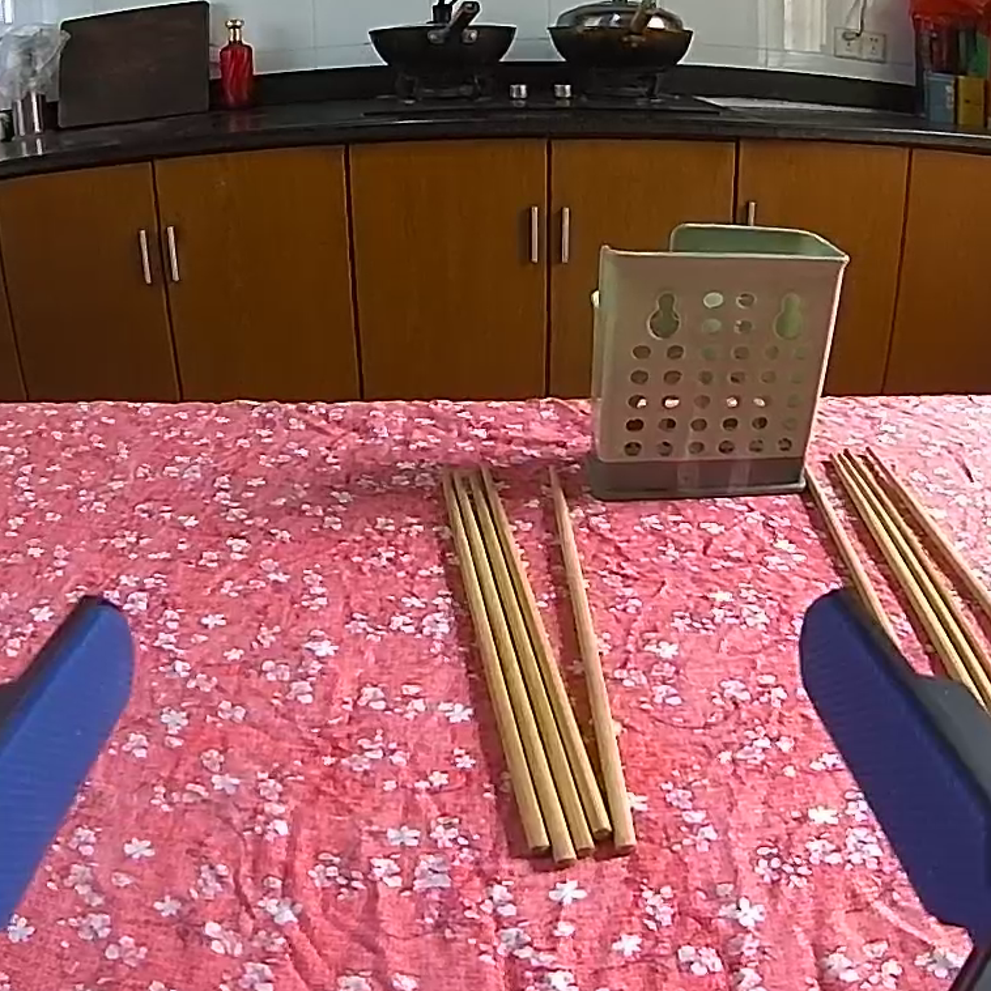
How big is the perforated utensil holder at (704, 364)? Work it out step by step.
Physical span ≈ 16.2 cm
Opposite edges: (709, 497), (726, 224)
Span in pixels = √((726 - 709)² + (497 - 224)²) = 274 px
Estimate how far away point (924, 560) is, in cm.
37.9
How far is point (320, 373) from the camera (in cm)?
164.3
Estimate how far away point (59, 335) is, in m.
1.573
